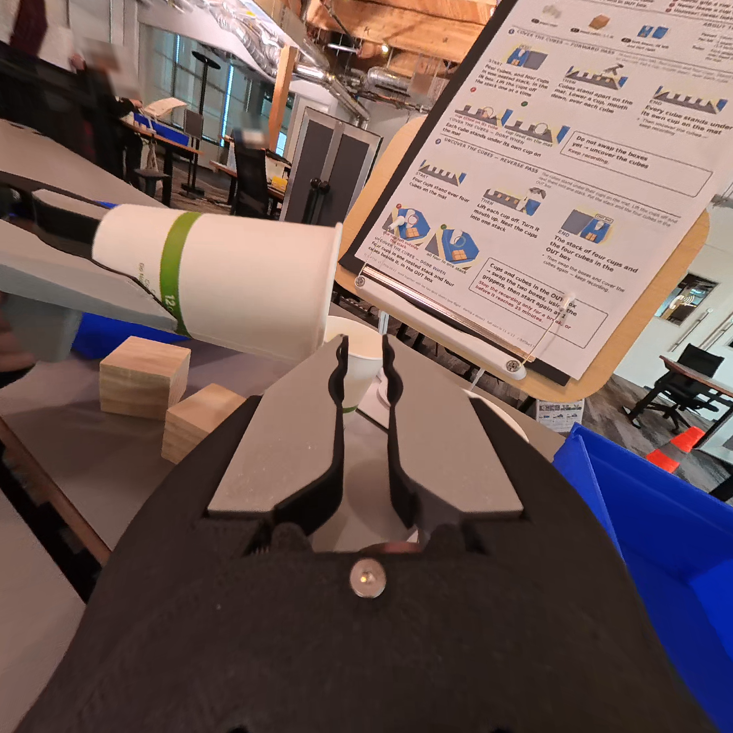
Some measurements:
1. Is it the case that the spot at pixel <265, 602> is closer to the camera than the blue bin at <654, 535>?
Yes.
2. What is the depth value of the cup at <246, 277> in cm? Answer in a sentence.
The camera is separated from the cup at <246, 277> by 14.0 cm.
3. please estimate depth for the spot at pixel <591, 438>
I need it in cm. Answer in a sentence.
The photo places the spot at pixel <591, 438> at a depth of 36.5 cm.
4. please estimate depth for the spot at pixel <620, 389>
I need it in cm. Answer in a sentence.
The distance from the camera to the spot at pixel <620, 389> is 492.1 cm.
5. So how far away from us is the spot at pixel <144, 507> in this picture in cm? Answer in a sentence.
The spot at pixel <144, 507> has a depth from the camera of 6.4 cm.
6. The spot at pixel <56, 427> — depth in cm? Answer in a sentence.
Along the camera's viewing axis, the spot at pixel <56, 427> is 23.8 cm out.
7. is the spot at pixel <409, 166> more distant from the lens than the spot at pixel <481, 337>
Yes.
